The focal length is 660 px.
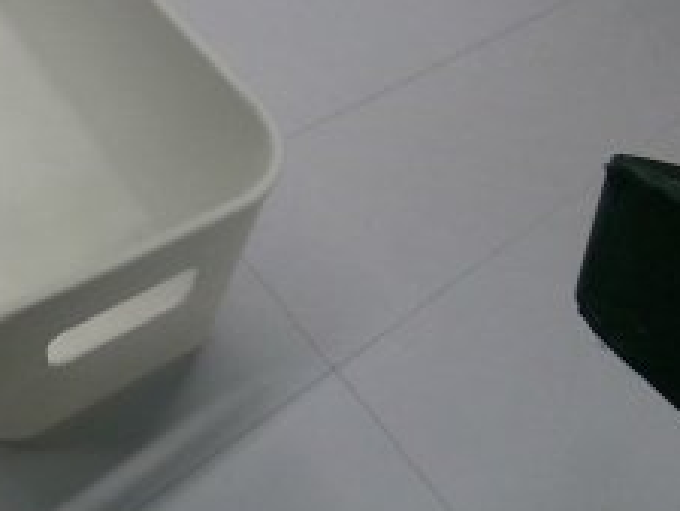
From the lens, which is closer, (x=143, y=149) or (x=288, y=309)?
(x=143, y=149)

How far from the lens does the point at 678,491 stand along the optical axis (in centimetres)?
24.8

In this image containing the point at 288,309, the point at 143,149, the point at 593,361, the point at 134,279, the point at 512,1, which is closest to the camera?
the point at 134,279

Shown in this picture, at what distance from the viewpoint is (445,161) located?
12.03 inches

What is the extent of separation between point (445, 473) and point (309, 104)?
0.168m

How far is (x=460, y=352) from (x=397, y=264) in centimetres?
4.1

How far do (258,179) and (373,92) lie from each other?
17.4 centimetres

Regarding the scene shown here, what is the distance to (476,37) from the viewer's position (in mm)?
363

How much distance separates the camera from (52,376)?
155 mm

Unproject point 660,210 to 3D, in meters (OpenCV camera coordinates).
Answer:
(0.037, -0.006, 0.085)

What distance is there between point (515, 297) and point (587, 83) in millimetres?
153

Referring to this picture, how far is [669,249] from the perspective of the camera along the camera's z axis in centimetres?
8.4

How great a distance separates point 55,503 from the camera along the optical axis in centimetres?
18.3

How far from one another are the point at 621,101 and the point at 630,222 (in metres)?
0.304

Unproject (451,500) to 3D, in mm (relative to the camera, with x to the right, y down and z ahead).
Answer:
(34, 78, 221)

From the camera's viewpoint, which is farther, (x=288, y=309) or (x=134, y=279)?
(x=288, y=309)

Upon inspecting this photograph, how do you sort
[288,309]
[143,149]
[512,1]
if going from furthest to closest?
[512,1], [288,309], [143,149]

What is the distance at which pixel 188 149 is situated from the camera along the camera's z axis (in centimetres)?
19.2

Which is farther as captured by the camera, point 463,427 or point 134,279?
point 463,427

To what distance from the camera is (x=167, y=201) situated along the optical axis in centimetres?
21.8

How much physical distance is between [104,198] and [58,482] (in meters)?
0.106

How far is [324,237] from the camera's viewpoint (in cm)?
26.4

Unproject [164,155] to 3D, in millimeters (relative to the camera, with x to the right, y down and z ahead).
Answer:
(-57, -33, 207)
